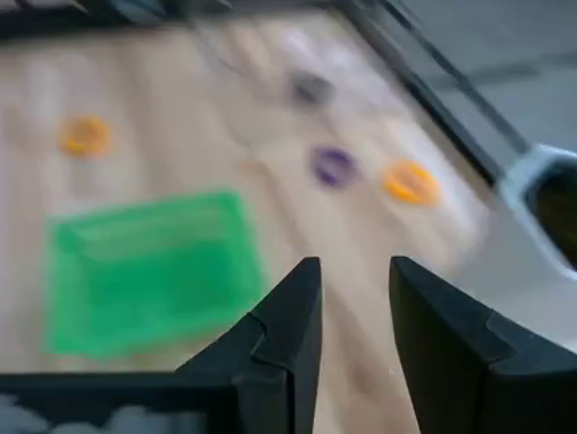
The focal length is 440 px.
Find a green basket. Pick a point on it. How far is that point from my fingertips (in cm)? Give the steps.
Where the fingertips would meet: at (365, 279), depth ~ 10.9 cm
Green basket: at (156, 274), depth ~ 38.9 cm
Ahead = object depth - fingertip depth = 38.9 - 10.9 = 28.0 cm
Right of the fingertips ~ -15.9 cm
Down from the fingertips ~ 4.4 cm
Distance = sqrt(ahead**2 + right**2 + down**2) = sqrt(28.0**2 + (-15.9)**2 + 4.4**2) = 32.5 cm
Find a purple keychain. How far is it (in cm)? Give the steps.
Position in the image: (334, 168)
Opposite edges: (313, 167), (356, 167)
Size in pixels = 356 - 313 = 43 px
Real size ~ 4.9 cm
Distance from the camera = focal length * real size / size in pixels = 440 * 4.9 / 43 = 50.1 cm
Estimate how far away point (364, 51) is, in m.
0.653
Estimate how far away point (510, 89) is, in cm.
220.8
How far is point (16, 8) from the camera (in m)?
0.575
